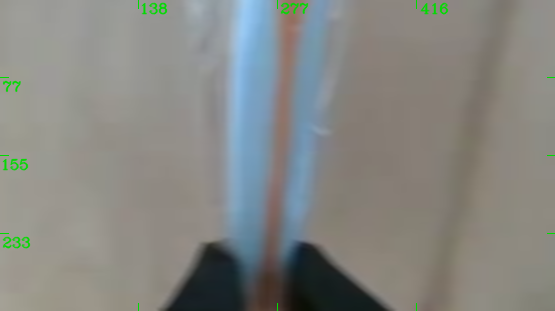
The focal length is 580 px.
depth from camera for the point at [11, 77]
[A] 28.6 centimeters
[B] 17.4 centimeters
[B] 17.4 centimeters
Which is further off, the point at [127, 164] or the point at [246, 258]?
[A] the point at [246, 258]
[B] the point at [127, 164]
[B] the point at [127, 164]
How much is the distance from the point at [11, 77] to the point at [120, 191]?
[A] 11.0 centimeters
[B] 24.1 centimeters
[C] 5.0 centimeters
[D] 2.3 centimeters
[C] 5.0 centimeters
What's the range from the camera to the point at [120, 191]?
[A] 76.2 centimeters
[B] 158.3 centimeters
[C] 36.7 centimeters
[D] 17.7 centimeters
[D] 17.7 centimeters
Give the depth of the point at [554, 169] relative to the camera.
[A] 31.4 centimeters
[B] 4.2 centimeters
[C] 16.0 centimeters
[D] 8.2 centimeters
[C] 16.0 centimeters
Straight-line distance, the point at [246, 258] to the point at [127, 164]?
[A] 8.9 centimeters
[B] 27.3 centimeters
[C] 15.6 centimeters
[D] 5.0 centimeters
[A] 8.9 centimeters
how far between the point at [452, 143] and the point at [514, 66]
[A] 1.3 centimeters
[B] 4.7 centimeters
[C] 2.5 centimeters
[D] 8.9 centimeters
[C] 2.5 centimeters
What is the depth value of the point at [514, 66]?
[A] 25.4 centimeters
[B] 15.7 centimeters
[B] 15.7 centimeters
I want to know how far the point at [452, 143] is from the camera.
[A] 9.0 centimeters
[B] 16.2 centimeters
[B] 16.2 centimeters
